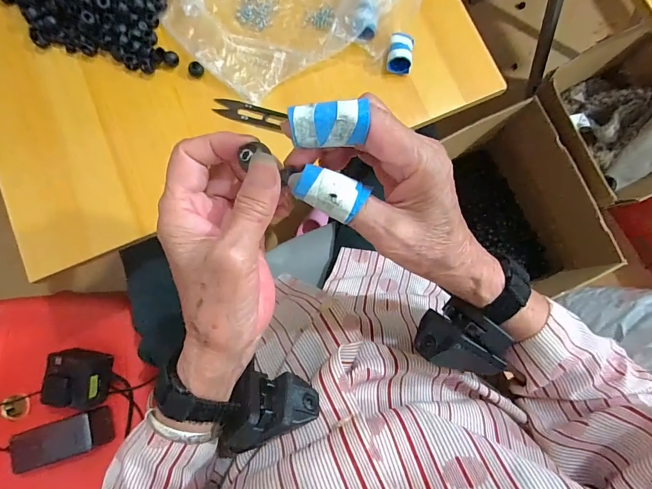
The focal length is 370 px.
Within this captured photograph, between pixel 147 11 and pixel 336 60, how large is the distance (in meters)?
0.23

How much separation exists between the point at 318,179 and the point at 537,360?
0.647 ft

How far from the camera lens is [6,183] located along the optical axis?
0.42 meters

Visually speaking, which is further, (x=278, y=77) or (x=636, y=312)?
(x=636, y=312)

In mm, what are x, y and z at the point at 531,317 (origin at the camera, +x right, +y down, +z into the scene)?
(136, 48, 243)

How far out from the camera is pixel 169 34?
448 millimetres

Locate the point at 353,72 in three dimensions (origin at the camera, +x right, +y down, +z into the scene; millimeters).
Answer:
(33, -206, 442)

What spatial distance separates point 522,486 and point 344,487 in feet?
0.29

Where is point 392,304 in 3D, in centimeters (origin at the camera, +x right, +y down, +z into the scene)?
(6.3, 5.7, 35.0)

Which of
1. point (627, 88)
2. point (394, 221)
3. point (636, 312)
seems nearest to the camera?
point (394, 221)

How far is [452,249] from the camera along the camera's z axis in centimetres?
20.8

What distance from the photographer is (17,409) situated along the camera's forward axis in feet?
1.98

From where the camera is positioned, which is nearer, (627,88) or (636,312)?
(636,312)

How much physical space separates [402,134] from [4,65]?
524mm

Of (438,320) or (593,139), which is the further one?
(593,139)

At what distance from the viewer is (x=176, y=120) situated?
43.6 centimetres

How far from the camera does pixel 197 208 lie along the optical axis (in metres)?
0.20

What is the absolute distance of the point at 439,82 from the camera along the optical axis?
0.45 meters

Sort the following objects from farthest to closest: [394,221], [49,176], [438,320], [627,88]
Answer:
[627,88] > [49,176] > [438,320] > [394,221]

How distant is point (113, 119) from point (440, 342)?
0.44 meters

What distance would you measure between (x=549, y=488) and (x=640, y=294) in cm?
71.1

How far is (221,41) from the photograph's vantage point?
0.45 metres

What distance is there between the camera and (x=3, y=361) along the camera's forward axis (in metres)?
0.60
